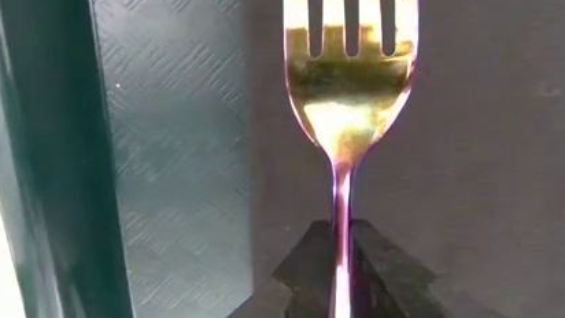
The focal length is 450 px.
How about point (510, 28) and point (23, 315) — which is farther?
point (23, 315)

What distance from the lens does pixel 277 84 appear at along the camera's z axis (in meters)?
0.12

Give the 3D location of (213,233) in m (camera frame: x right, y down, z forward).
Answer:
(-0.021, 0.023, 0.138)

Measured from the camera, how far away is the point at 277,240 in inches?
5.31

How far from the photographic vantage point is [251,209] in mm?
132

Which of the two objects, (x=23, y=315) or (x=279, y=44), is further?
(x=23, y=315)

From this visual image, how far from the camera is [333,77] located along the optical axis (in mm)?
100

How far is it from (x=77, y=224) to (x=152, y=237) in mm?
22

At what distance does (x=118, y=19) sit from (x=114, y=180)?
0.04 metres

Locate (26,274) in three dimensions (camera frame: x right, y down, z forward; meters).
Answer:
(-0.076, 0.034, 0.134)

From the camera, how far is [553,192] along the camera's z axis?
130 mm

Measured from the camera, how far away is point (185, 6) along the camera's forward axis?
4.60 inches

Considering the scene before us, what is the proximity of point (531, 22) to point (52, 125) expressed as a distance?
0.433 feet

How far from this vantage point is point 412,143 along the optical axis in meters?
0.12

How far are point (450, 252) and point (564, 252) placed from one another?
0.123 feet

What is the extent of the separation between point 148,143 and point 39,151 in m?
0.03

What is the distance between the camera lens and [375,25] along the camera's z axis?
0.327 ft

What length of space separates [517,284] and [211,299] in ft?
0.33

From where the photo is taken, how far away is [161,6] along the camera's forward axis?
4.59 inches

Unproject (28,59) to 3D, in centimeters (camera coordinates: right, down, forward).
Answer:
(-6.4, -2.5, 11.5)
